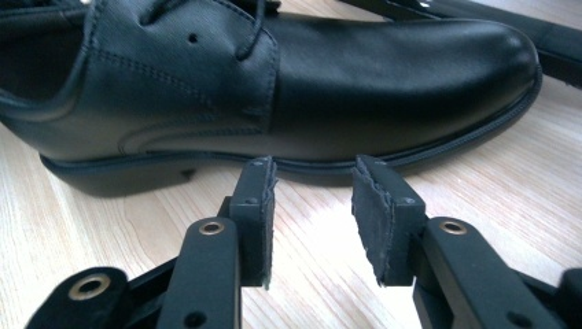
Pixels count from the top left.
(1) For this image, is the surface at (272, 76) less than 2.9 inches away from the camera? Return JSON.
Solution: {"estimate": false}
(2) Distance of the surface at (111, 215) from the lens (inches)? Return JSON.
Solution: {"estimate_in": 7.5}
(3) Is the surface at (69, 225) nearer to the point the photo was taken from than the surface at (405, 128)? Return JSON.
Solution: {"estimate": false}
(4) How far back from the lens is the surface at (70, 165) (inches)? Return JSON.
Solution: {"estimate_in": 6.9}
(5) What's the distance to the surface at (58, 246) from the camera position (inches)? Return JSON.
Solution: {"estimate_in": 7.4}
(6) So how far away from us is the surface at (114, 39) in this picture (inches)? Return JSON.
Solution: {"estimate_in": 4.2}
